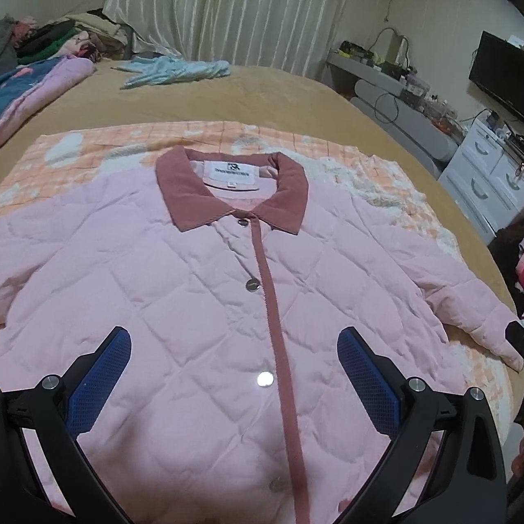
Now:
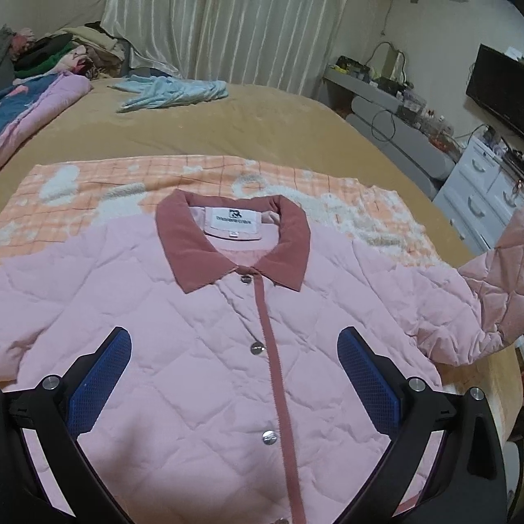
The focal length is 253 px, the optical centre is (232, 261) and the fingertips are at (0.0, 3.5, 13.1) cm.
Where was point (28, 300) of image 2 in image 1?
[26, 243]
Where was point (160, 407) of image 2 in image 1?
[148, 341]
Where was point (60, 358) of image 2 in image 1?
[51, 292]
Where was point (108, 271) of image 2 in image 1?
[106, 213]
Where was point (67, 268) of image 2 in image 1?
[67, 213]
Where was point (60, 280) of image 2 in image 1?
[59, 223]
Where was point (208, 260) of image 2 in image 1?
[205, 203]
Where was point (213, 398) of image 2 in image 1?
[205, 332]
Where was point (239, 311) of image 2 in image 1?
[234, 248]
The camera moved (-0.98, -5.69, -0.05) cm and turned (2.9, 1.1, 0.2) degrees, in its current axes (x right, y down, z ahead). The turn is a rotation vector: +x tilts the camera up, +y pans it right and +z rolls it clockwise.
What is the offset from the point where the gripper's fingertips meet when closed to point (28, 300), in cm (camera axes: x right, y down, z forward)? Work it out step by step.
Same point in image 1: (26, 243)
Lens distortion: too large to triangulate
Estimated depth ≈ 22.7 cm
Right of the camera ≈ -24.4 cm
Down from the camera ≈ 4.7 cm
Offset = (right, down, depth) - fingertips = (-24.4, 4.7, 22.7) - (0.0, 3.5, 13.1) = (-24.4, 1.2, 9.6) cm
Would the fingertips close on that exact spot? no
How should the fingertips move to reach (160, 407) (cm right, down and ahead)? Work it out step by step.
Same point in image 1: (148, 341)
Lens distortion: too large to triangulate
Estimated depth ≈ 20.1 cm
Right of the camera ≈ -6.7 cm
Down from the camera ≈ 13.7 cm
Offset = (right, down, depth) - fingertips = (-6.7, 13.7, 20.1) - (0.0, 3.5, 13.1) = (-6.7, 10.2, 7.0) cm
Would the fingertips close on that exact spot? no
